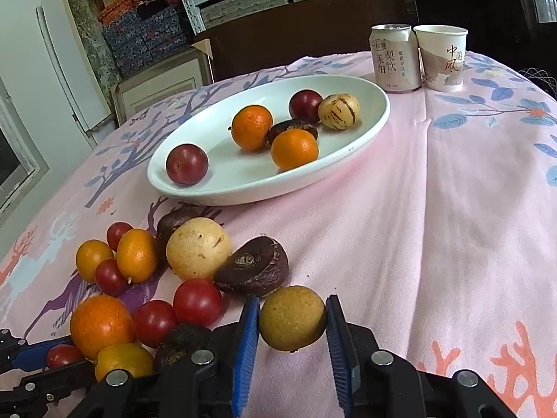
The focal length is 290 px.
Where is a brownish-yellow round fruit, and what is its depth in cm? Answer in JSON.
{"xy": [292, 318], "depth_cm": 10.6}
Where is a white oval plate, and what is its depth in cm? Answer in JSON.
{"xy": [352, 146], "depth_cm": 19.2}
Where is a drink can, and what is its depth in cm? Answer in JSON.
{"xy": [394, 59], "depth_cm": 29.5}
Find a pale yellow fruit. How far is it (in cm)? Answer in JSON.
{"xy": [198, 248], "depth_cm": 16.6}
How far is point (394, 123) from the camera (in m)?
0.269
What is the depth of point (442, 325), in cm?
12.2
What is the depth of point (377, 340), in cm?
12.9
